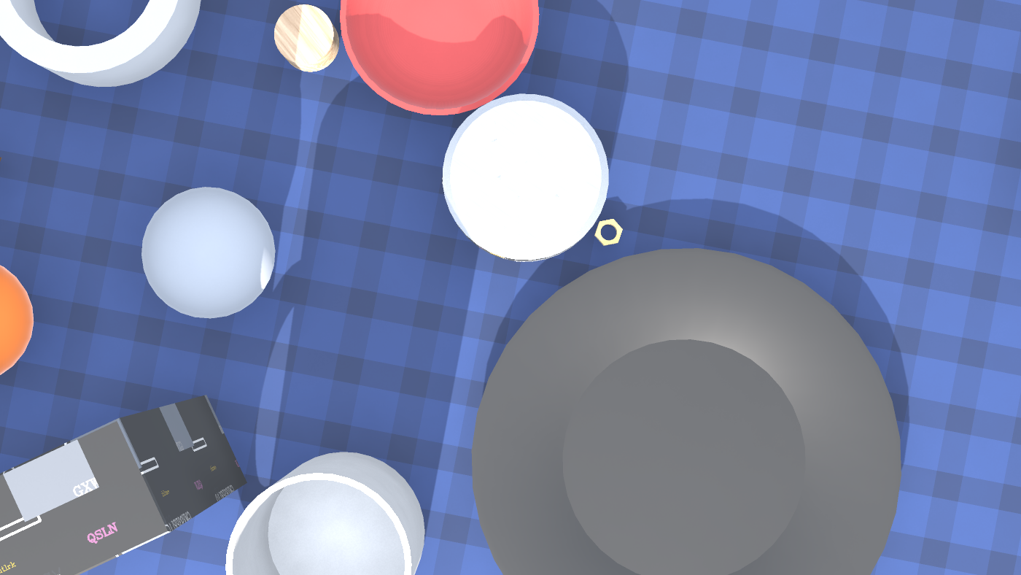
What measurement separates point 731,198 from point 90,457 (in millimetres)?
365

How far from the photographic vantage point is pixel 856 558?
2.672ft

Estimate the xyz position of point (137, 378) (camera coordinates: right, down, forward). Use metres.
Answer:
(-0.197, 0.048, 0.830)

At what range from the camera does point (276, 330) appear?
830 millimetres

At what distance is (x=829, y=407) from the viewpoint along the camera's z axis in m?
0.819

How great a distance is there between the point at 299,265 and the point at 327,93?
0.093 meters

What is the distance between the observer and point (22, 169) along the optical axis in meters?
0.832

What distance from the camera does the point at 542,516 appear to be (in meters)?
0.819

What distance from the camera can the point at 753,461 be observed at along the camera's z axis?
82.5 cm

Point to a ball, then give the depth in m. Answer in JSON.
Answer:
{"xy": [208, 252], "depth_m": 0.765}

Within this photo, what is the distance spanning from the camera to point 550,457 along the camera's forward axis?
2.699 feet

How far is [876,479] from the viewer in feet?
2.675

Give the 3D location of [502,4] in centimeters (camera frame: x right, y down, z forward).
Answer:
(-0.4, -14.9, 82.6)

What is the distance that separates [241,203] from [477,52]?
0.149 metres

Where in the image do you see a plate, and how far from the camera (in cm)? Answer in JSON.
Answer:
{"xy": [686, 428], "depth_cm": 82.5}

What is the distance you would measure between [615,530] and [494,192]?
0.620ft
